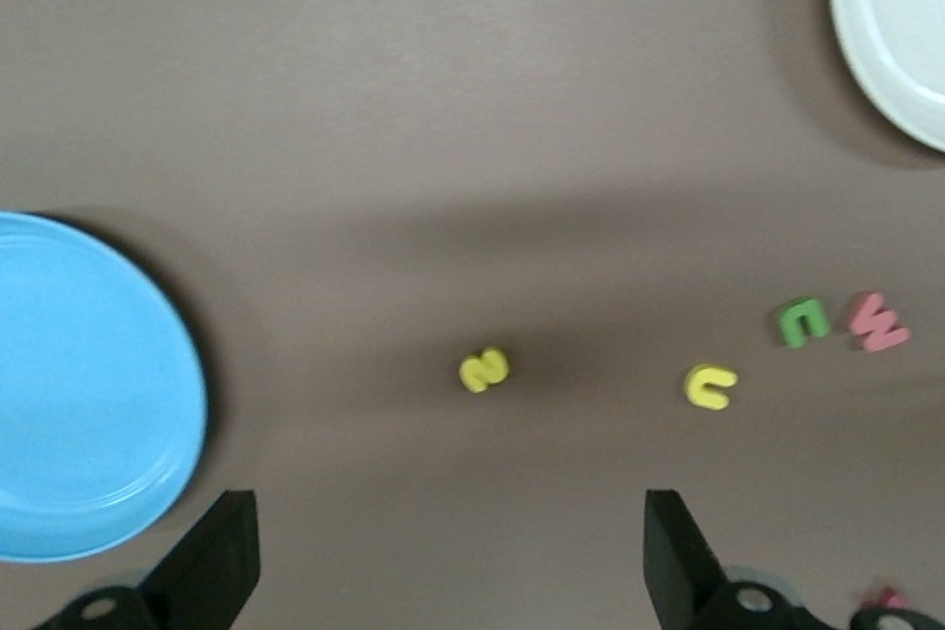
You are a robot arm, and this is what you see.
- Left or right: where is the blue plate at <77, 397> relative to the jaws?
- Left!
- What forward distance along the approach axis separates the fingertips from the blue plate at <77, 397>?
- Approx. 19.8 cm.
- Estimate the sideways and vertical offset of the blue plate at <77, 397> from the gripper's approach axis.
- Left 22.4 cm / down 3.4 cm.
